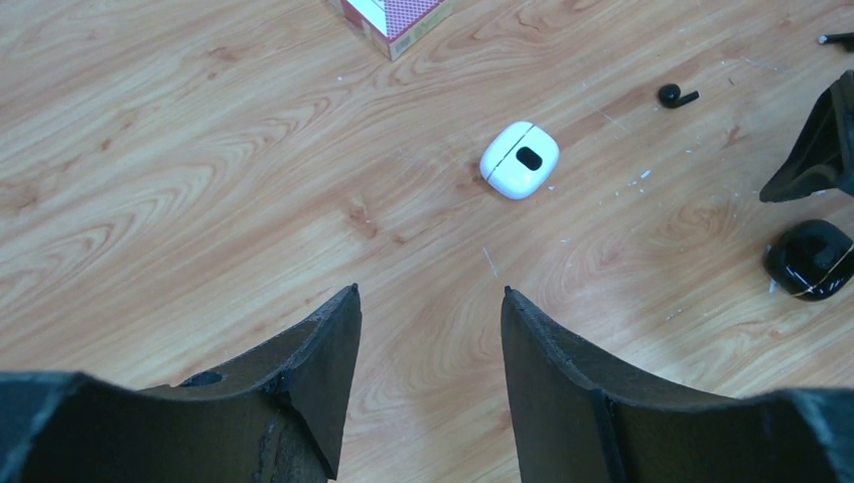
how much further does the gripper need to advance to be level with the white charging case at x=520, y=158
about 0.15 m
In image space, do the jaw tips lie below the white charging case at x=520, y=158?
yes
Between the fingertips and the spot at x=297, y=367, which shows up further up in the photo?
the fingertips
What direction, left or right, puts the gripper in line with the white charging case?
right
